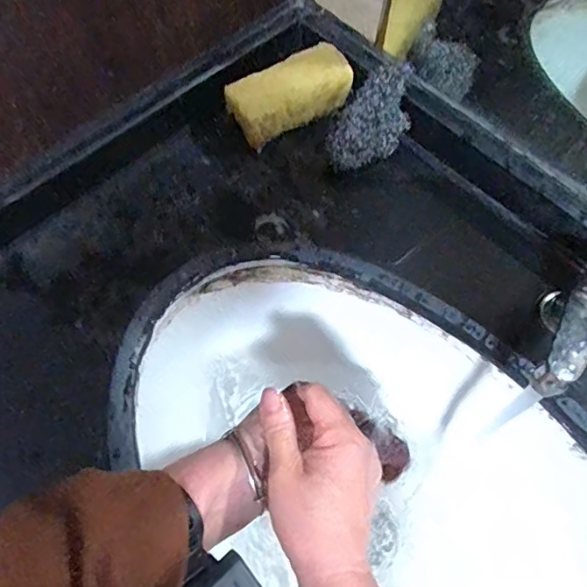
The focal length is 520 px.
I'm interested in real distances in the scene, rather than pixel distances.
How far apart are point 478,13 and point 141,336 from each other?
0.51 meters

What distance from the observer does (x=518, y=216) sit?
1.494 ft

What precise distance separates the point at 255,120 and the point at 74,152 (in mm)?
162

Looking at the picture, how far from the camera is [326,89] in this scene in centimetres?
49.8

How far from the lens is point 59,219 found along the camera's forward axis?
471 mm

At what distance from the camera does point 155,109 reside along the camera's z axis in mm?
485

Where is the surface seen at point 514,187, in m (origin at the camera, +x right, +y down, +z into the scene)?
(0.193, -0.093, 0.453)

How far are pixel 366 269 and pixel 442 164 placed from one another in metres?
0.12

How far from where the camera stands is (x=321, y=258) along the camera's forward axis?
1.548 ft

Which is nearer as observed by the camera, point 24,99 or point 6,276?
point 24,99

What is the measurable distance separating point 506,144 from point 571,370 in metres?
0.21

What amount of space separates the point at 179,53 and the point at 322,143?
0.507 feet

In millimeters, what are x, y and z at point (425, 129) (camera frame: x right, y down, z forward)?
(120, -150, 474)

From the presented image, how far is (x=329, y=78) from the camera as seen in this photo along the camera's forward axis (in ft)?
1.63

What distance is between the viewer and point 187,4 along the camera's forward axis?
44.5 cm

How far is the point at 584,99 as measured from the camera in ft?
2.34

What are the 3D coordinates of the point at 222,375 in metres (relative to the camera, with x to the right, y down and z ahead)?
(-0.074, 0.087, 0.548)

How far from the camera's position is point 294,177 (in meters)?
0.49

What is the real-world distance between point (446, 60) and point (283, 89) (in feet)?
0.52

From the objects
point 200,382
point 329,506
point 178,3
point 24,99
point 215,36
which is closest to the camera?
point 329,506

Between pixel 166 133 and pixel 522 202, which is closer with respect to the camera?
pixel 522 202

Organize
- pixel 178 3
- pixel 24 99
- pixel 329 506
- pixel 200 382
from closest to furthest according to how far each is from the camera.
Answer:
1. pixel 329 506
2. pixel 24 99
3. pixel 178 3
4. pixel 200 382

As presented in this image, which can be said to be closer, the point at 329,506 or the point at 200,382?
the point at 329,506
